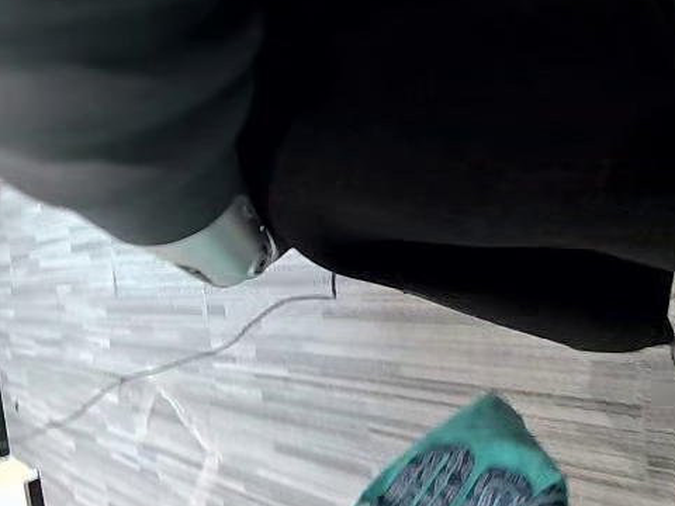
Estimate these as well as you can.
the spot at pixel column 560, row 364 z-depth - 61.7cm.
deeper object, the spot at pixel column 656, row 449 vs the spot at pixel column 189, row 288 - The spot at pixel column 189, row 288.
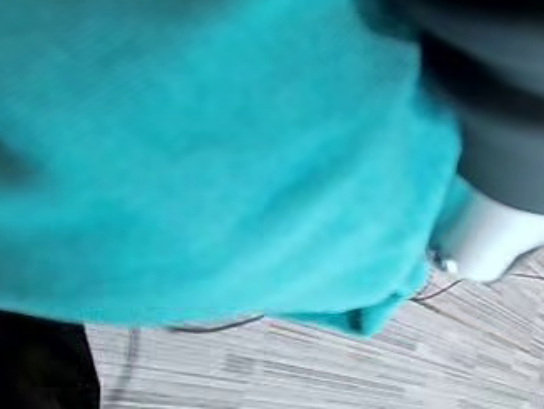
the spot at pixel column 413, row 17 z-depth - 6.2cm.
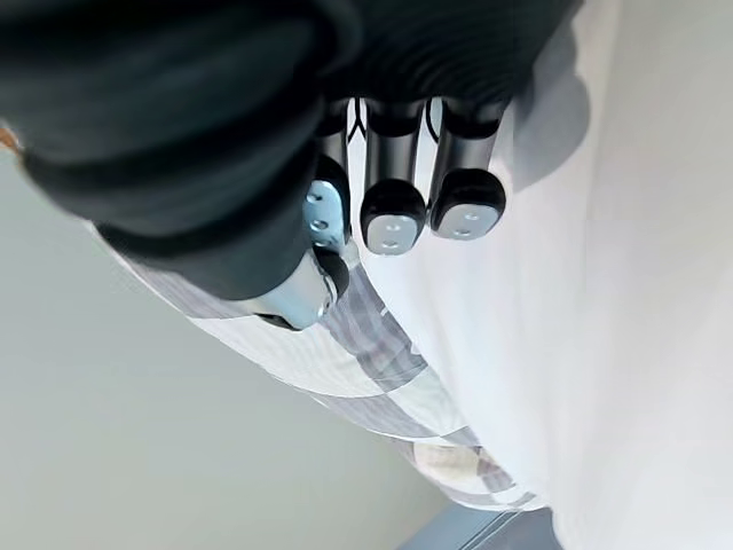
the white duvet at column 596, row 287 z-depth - 13.6cm.
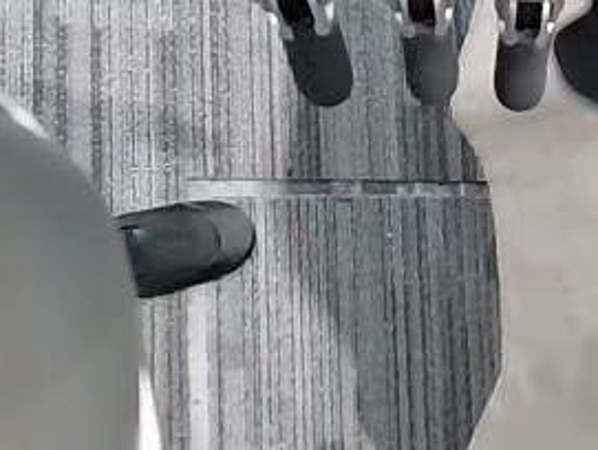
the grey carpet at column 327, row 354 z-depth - 55.0cm.
